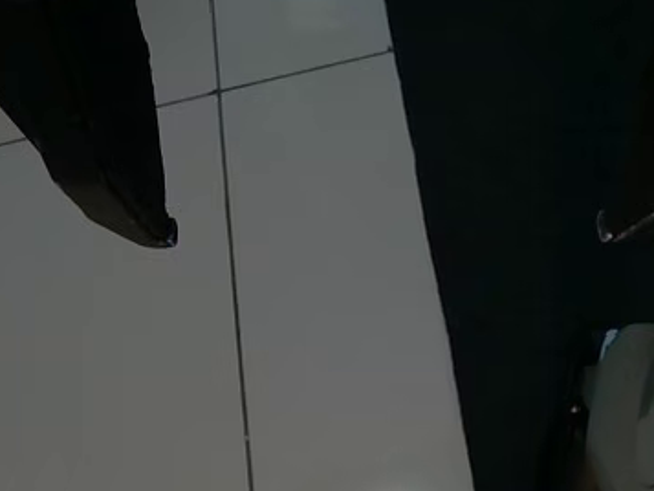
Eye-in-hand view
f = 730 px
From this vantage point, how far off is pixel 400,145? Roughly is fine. Around 17in.
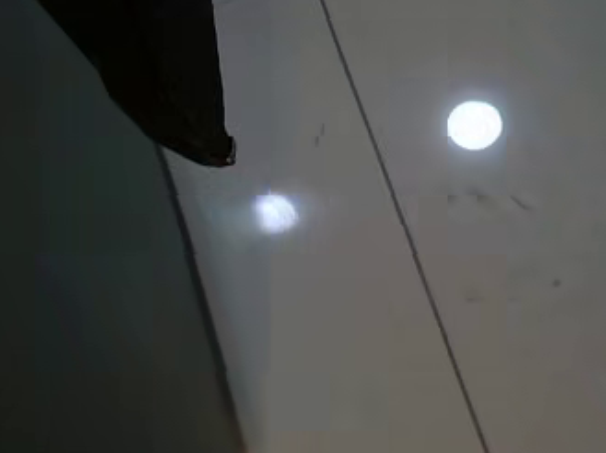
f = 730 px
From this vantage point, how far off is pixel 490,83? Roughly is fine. Around 24in.
